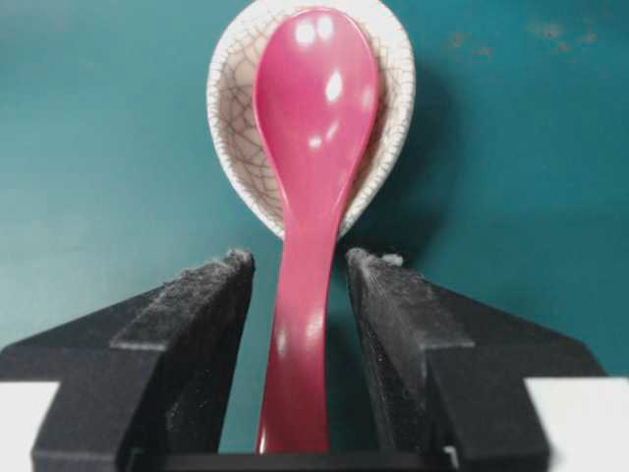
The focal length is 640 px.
**Work out how far the surface at 461,209 is from the camera's viewpoint. (Unit: meters) A rough figure will do. Answer in JSON.**
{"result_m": 0.20}

**What's the distance from my viewpoint to the surface at 393,23 in meters? A rough figure will do. Answer in JSON.**
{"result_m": 0.19}

**Which lies at the greater depth: the surface at 276,334 or the surface at 607,179? Answer in JSON.**
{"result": "surface at 607,179"}

**Give me the depth of the surface at 18,331. (Unit: meters) A rough figure will do. Answer in JSON.**
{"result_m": 0.20}

**Straight-line distance, the surface at 420,272 to the surface at 291,27 in meters? A rough figure will do. Answer in JSON.**
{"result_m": 0.09}

**How far is the surface at 420,272 from me, looking through this camera in meters? A rough figure will do. Answer in JSON.**
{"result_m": 0.19}

**I'd like the distance from the camera to the surface at 291,27. (Unit: meters) A rough figure will do. Answer in JSON.**
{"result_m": 0.20}

**Now find how far the surface at 607,179 is from the surface at 393,23. (Unit: meters) A rough figure will do. Answer in JSON.**
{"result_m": 0.08}

